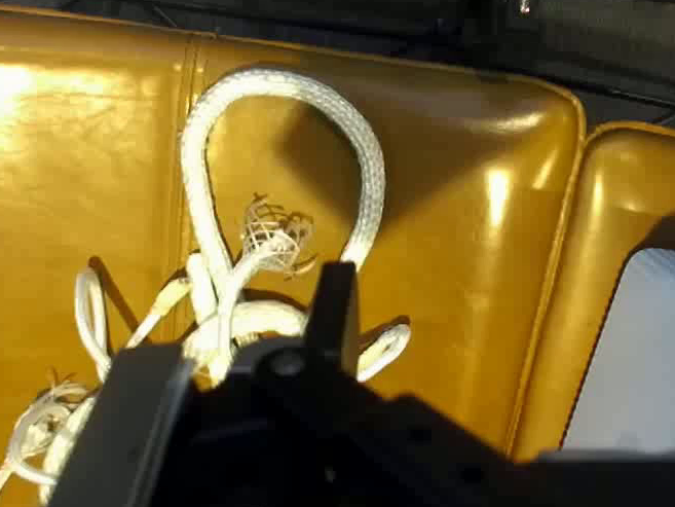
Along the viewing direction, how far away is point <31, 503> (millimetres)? Somewhere near 506 mm.
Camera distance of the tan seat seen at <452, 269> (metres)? The camera is 0.447 m from the tan seat seen at <452, 269>.
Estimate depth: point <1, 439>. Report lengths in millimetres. It's 493 mm away.
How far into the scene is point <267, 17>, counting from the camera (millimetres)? Its depth is about 1152 mm.
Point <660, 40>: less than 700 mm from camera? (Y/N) N.
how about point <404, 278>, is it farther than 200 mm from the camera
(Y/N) Y.
